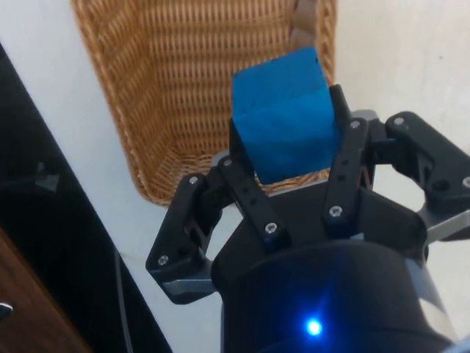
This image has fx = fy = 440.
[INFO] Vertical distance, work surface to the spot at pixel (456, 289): 0.0cm
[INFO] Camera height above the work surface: 37.7cm
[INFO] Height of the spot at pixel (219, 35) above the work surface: 1.6cm
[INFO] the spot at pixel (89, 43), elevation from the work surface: 6.6cm
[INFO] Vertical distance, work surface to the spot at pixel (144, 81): 3.1cm
